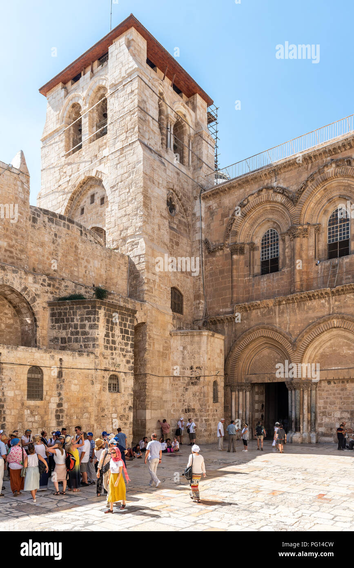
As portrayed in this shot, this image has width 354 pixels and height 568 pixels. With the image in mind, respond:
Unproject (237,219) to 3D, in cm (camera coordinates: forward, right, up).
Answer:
(2125, 274, 290)

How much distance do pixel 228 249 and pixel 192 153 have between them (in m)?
6.30

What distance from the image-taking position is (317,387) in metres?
17.7

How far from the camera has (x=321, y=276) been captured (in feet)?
59.5

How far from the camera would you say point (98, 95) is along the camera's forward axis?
23.5 m

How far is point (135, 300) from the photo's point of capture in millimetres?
17906

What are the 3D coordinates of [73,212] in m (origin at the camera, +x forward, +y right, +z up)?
(23.36, -5.11, 3.55)

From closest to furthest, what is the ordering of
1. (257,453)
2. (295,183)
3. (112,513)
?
(112,513)
(257,453)
(295,183)

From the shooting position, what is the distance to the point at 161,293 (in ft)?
63.8

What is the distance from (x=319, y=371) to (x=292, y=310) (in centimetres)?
249

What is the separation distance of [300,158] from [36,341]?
1249 centimetres

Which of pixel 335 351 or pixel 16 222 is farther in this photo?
pixel 335 351

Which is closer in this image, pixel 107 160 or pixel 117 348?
pixel 117 348

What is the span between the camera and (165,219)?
804 inches

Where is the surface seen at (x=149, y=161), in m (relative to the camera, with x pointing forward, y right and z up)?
(19.98, -1.16, 5.18)

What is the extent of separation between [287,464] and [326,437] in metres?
5.07

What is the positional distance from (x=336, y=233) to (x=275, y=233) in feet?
9.05

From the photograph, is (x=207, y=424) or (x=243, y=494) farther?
(x=207, y=424)

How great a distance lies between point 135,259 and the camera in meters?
19.0

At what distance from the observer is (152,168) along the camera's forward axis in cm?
2012

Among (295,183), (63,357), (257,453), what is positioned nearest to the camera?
(63,357)

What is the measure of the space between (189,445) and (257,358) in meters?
4.65

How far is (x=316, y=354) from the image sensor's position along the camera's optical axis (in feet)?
58.5
